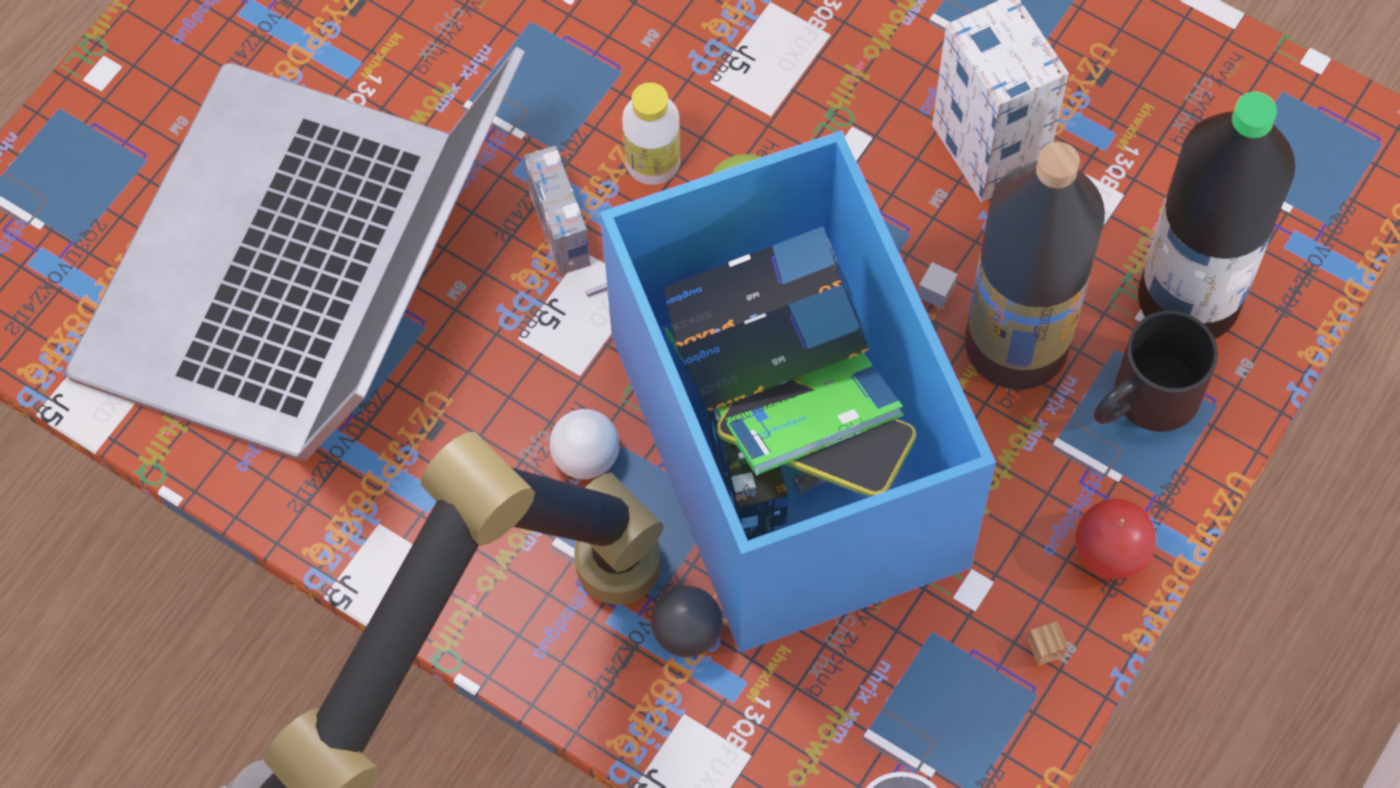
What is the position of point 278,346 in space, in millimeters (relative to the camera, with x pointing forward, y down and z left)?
(2235, -40, 353)

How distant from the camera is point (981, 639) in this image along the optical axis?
7.008 ft

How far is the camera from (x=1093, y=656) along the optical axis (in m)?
2.129

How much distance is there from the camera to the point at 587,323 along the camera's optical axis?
2.255 metres

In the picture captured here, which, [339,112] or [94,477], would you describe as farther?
[94,477]

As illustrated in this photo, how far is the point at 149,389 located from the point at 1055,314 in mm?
749

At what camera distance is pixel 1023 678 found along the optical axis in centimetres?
212.2

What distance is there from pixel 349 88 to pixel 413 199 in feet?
0.440

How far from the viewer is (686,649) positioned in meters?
2.095

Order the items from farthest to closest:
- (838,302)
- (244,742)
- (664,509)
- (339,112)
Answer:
(244,742), (339,112), (664,509), (838,302)

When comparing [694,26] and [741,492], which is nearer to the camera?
[741,492]

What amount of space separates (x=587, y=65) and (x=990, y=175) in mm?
374

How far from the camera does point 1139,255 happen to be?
2.277m

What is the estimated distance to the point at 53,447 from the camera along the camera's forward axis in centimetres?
302.2

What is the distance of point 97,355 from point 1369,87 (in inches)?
44.15

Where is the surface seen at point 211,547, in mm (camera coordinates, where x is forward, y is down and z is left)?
(2971, 171, 543)

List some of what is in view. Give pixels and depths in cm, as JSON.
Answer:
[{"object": "bottle", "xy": [1033, 269], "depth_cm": 202.9}, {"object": "box", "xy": [557, 210], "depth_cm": 222.3}]

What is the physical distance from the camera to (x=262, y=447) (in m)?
2.207
